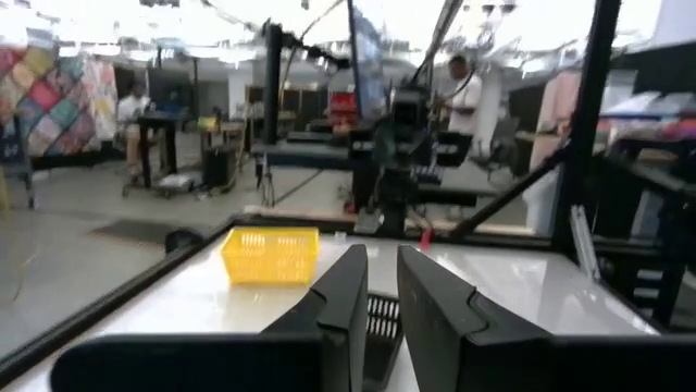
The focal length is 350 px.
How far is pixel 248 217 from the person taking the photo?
84.0 cm

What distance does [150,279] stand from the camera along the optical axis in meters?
0.538

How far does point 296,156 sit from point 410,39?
3754 mm

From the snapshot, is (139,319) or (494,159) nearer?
(139,319)

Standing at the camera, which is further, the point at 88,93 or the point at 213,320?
the point at 88,93

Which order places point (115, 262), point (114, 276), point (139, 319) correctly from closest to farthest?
point (139, 319) → point (114, 276) → point (115, 262)

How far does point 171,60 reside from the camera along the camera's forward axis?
4699 mm

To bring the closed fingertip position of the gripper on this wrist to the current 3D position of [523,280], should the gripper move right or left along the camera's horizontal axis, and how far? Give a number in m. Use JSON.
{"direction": "right", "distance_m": 0.289}

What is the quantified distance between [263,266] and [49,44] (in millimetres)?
6030

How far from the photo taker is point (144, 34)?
4.747 m

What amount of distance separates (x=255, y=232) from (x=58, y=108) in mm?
5892

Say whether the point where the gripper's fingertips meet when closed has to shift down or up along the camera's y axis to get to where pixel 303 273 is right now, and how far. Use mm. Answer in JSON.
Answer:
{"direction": "down", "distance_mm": 99}

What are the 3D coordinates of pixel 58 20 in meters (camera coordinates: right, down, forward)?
(-3.875, -2.365, 4.610)

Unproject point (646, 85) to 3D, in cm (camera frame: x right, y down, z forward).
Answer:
(212.2, -81.6, 250.0)

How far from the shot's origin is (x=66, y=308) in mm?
1920

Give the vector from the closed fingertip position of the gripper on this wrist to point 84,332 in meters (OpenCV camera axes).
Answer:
(-0.332, 0.142, 0.310)

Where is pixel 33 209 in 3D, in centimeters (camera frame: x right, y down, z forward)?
(-321.5, 10.5, 352.0)

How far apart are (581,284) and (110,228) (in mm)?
3596

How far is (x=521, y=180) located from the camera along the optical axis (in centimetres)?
72.9

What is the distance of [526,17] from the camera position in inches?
171.77

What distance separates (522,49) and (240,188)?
13.373ft

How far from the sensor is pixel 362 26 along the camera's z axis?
3.581 feet

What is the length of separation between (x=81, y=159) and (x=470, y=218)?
20.038ft

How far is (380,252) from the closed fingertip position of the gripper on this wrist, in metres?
0.604

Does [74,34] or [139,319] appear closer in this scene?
[139,319]

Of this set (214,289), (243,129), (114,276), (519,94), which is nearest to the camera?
(214,289)

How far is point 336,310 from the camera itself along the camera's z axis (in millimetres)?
65
